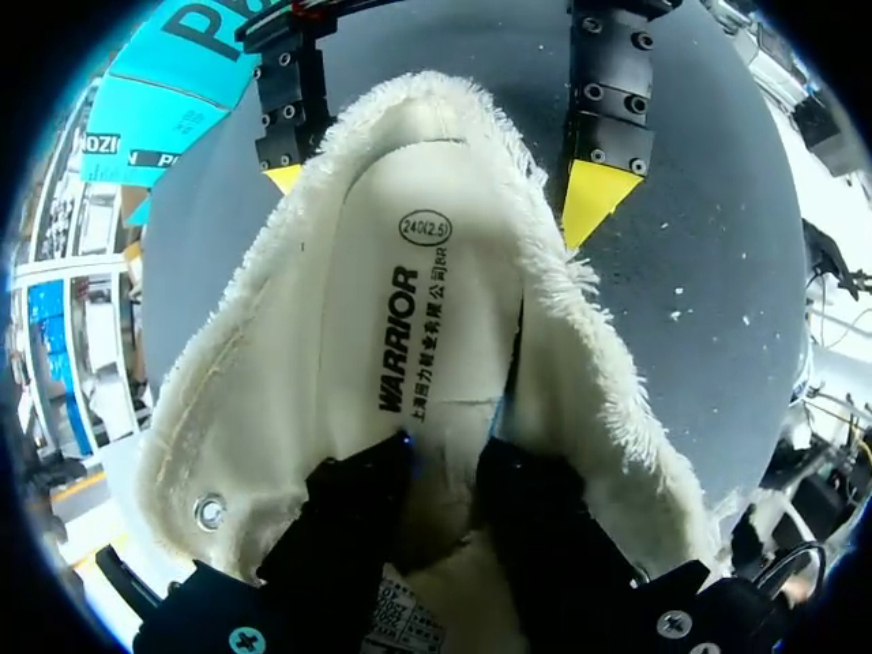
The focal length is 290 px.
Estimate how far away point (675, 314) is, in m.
0.086
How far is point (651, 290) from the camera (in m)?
0.087
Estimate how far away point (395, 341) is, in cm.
9.6
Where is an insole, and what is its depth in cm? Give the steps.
Pixel: (423, 299)
Endpoints: (322, 340), (508, 367)
Span in the image = √((508 - 322)² + (367 - 340)²) = 188 px
Physical span ≈ 6.4 cm
Distance = focal length · physical span / span in the image = 290 · 6.4 / 188 = 9.9 cm
